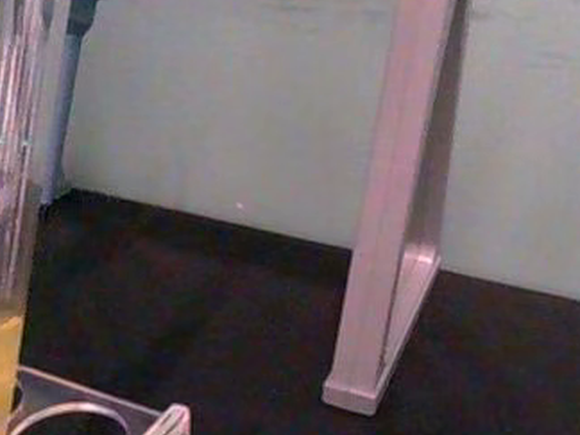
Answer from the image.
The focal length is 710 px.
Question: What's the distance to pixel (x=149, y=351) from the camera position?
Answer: ~35.3 cm

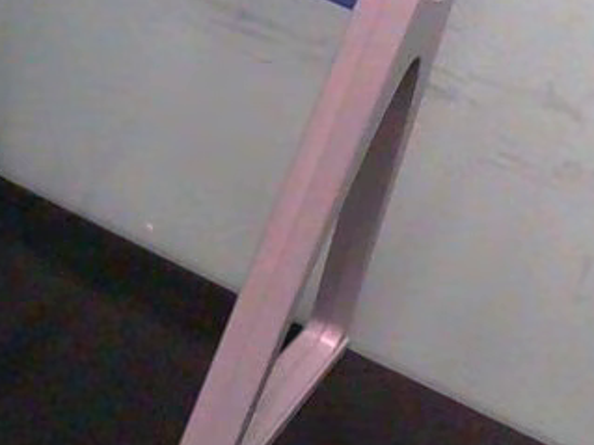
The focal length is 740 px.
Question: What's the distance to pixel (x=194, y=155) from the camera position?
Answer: ~45.8 cm

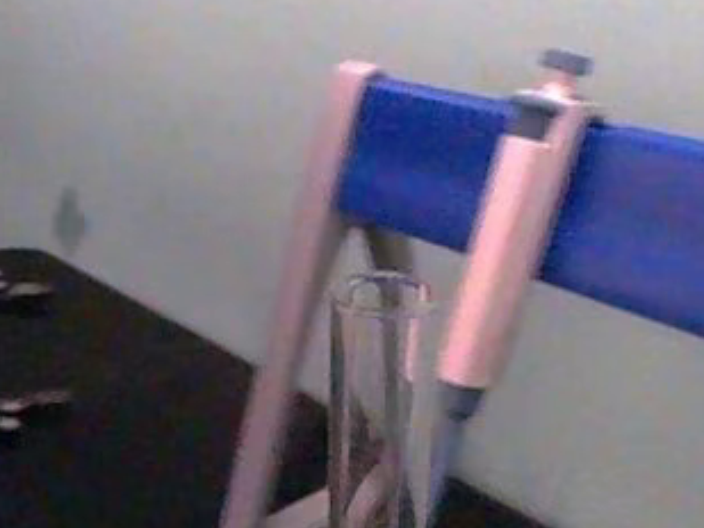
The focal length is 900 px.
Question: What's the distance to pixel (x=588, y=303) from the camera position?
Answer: ~50.1 cm

